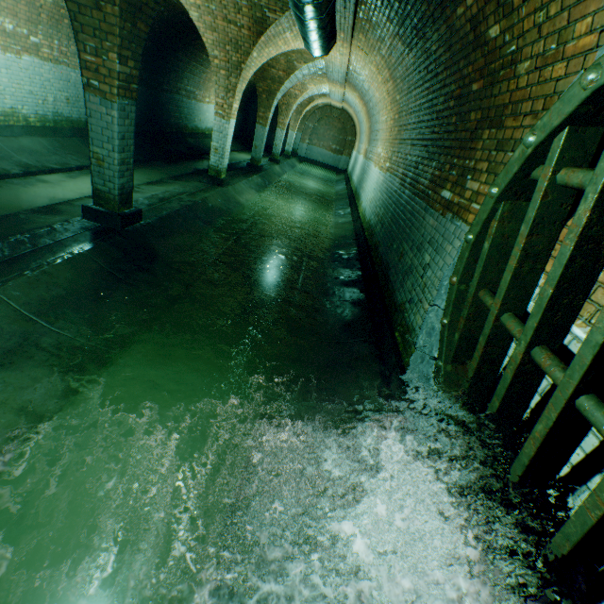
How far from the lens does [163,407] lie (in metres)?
3.02

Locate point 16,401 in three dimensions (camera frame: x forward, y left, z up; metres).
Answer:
(2.53, 2.39, -0.83)

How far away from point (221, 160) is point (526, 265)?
30.5 ft

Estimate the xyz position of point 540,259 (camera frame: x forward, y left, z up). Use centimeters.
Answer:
(149, -118, 21)

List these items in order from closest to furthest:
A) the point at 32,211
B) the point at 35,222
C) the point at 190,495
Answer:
1. the point at 190,495
2. the point at 35,222
3. the point at 32,211

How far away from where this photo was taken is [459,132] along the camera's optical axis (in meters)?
3.69

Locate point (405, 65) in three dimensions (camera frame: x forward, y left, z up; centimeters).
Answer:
(573, -196, 448)

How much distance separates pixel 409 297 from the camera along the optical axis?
4.00m

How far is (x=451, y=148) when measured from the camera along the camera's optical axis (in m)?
3.87

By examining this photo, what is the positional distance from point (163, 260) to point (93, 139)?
196 centimetres

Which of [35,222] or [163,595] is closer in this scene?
[163,595]

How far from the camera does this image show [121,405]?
9.55 ft

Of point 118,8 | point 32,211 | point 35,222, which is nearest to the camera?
point 118,8

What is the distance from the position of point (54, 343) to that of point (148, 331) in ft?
3.16

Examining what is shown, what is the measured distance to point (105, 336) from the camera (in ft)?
11.2

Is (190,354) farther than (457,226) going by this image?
Yes

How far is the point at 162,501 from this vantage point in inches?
92.0

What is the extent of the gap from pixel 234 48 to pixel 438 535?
9808mm

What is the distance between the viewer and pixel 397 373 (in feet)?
11.1

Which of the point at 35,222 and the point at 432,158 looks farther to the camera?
the point at 35,222

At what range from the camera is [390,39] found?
5711 mm

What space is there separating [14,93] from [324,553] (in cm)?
1153

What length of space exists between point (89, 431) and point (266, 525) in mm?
1712
